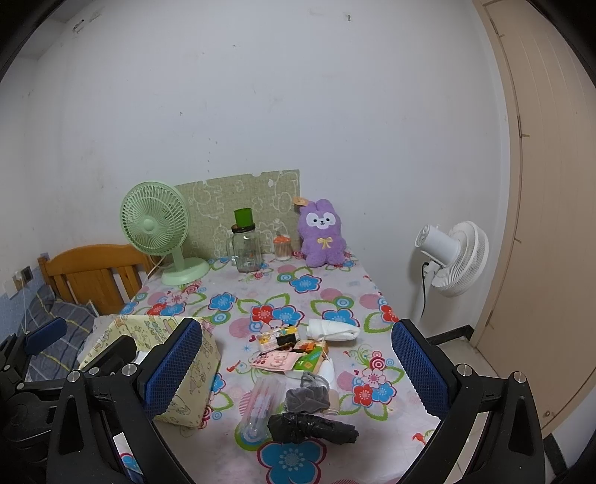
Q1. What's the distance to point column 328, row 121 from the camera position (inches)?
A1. 25.8

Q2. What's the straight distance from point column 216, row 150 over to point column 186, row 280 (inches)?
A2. 16.8

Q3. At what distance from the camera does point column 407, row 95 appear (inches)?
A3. 24.2

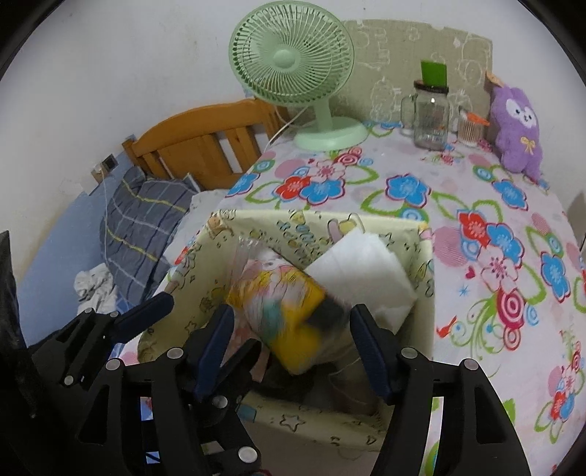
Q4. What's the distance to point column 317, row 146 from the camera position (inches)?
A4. 17.2

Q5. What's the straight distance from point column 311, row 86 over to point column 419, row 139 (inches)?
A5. 9.4

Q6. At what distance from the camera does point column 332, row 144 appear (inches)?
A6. 16.6

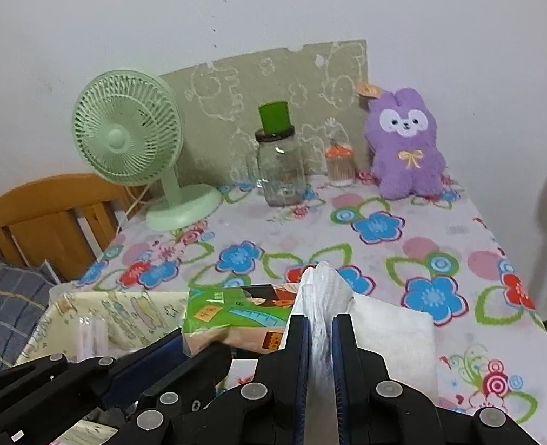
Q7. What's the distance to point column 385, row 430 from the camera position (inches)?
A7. 2.5

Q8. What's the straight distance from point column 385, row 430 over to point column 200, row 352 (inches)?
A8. 3.5

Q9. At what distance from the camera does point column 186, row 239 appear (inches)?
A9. 23.3

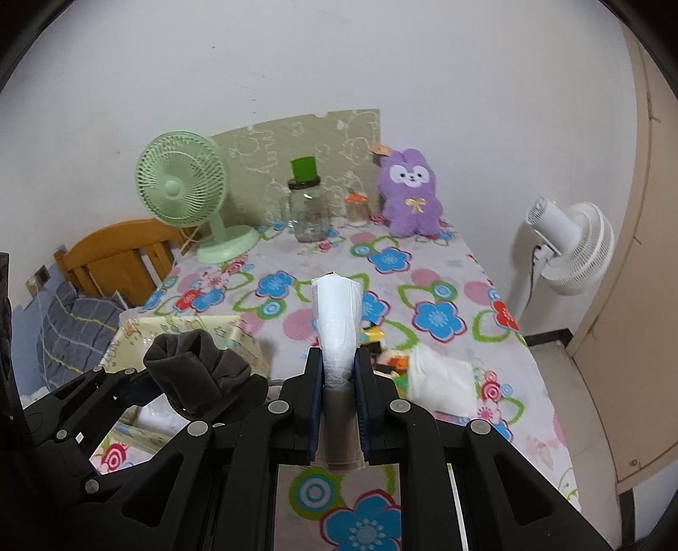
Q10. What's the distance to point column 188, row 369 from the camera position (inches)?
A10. 4.0

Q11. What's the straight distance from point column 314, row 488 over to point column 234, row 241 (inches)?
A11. 21.8

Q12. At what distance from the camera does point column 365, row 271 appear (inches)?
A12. 18.5

